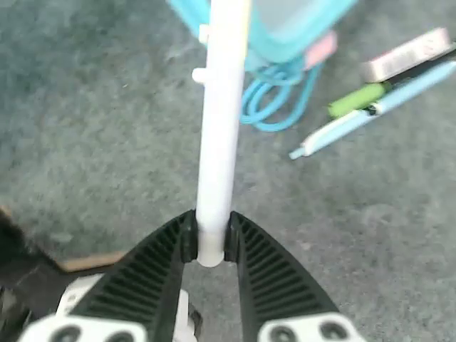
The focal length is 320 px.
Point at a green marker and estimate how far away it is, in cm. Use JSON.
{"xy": [360, 99], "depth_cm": 23.9}
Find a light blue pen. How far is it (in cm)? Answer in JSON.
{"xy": [338, 128], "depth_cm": 24.0}
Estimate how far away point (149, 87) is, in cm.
22.6
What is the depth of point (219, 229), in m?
0.127
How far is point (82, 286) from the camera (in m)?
0.235
